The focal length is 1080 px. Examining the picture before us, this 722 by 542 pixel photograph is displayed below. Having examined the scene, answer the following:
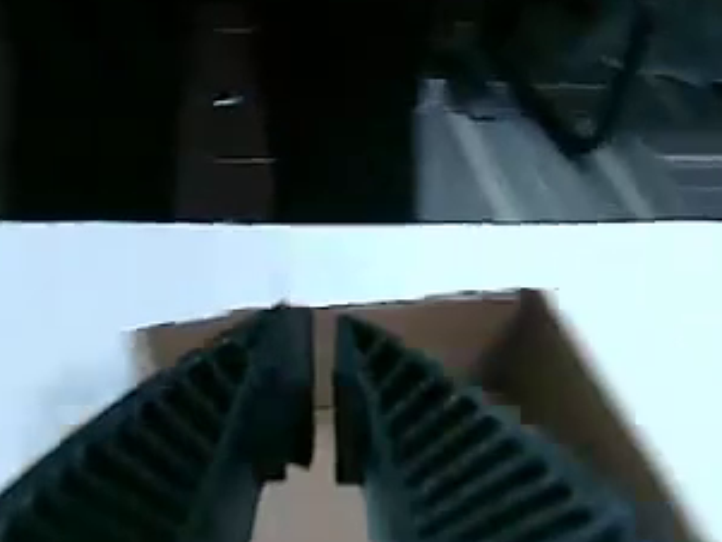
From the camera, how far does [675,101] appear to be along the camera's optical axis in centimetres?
191.8

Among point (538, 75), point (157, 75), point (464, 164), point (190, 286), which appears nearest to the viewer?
point (190, 286)

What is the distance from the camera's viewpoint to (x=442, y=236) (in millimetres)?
506

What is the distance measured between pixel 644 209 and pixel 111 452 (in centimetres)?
162.0

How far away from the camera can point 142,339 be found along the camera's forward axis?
14.45 inches

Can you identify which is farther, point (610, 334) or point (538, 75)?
point (538, 75)

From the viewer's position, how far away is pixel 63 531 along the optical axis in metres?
0.094

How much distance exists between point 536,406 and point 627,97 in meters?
1.441

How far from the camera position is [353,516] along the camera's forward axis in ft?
1.236

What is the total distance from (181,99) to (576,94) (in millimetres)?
1065

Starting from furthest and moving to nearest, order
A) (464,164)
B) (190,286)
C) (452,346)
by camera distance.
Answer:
(464,164) → (190,286) → (452,346)

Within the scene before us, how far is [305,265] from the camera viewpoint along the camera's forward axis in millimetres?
479

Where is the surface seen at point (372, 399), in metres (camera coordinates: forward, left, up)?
(0.114, -0.001, -0.013)

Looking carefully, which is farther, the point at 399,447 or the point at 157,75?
the point at 157,75

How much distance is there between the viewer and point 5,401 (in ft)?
1.305

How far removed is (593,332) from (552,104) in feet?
4.795

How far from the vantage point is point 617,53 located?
2.048 metres

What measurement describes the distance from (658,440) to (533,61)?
5.340 feet

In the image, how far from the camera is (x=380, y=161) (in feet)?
3.394

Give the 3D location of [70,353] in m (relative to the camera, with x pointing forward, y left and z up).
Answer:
(0.419, 0.110, -0.031)

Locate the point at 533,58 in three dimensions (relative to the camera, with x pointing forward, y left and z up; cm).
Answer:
(198.2, -32.2, 39.4)

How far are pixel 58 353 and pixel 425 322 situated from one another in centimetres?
14.1

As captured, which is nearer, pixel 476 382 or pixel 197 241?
pixel 476 382
